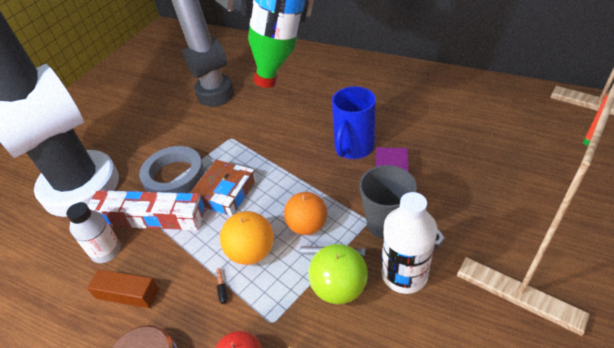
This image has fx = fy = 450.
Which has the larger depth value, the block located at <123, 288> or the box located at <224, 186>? box
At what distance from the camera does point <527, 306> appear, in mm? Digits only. 585
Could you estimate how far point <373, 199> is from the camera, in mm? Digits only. 698
